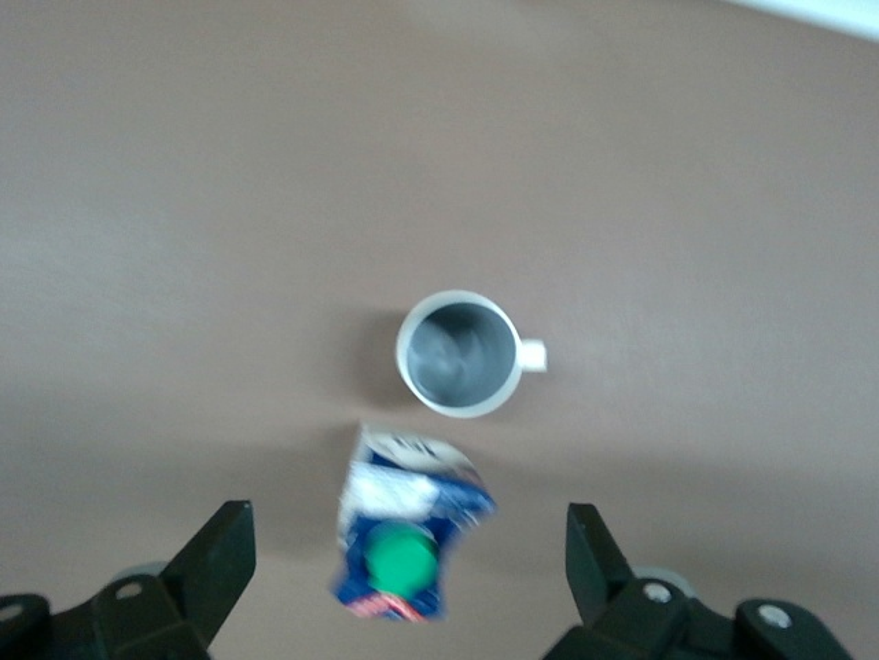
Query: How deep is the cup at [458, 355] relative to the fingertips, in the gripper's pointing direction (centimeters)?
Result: That'd be 28.6cm.
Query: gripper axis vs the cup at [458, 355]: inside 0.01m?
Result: No.
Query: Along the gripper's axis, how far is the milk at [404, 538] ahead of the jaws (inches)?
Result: Close to 5.3in.
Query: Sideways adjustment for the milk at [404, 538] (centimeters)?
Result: It comes to 1.2cm left.
